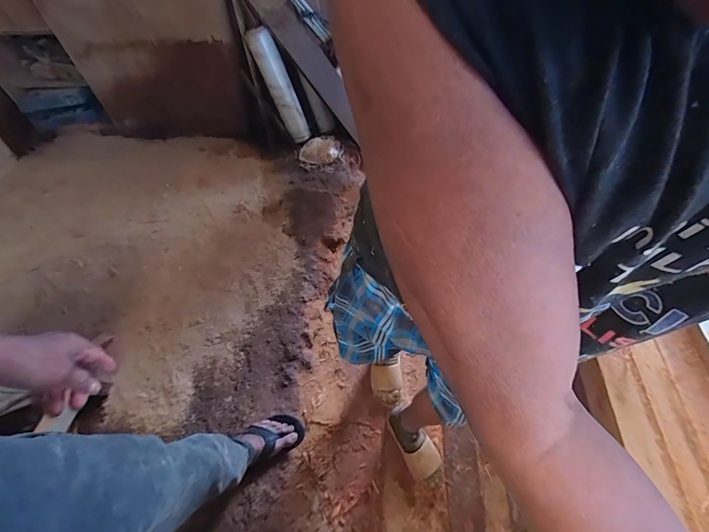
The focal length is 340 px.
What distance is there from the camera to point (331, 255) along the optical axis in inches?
56.81

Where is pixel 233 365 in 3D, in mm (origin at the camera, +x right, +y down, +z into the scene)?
(-417, 343, 1187)

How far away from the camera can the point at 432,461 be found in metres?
1.068

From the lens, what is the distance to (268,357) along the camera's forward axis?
3.926ft

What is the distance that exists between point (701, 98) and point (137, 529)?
57.1 cm

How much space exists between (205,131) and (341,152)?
2.473 ft

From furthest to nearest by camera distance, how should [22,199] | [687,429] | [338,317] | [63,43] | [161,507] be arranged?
[22,199], [63,43], [338,317], [161,507], [687,429]

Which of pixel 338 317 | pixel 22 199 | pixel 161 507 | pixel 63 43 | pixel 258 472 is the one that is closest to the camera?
pixel 161 507

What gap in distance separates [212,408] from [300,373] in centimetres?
29.4

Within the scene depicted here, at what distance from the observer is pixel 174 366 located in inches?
45.91

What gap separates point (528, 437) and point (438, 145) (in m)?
0.159

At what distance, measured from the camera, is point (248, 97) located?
1.676 m

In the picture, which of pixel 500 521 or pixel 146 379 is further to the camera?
pixel 146 379

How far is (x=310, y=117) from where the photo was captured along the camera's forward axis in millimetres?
1815

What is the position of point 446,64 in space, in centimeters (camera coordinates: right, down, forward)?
(3.2, -7.1, 12.0)

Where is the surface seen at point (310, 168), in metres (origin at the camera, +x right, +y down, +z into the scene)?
(-0.218, -0.488, 1.722)

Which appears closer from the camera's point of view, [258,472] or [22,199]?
[258,472]

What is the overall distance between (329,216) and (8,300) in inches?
51.77

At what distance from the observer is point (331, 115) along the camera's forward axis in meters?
1.851

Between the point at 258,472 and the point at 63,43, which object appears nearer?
the point at 258,472

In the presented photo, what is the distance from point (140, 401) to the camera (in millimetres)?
1110

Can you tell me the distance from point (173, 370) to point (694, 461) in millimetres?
1261
